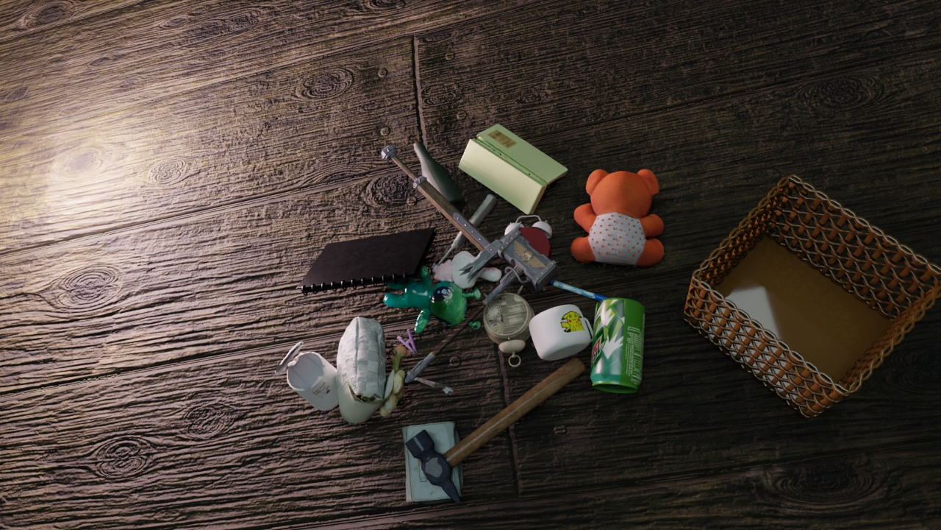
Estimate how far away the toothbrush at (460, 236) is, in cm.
128.8
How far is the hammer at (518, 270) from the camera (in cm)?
115.9
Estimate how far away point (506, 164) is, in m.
1.270
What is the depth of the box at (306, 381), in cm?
118.4
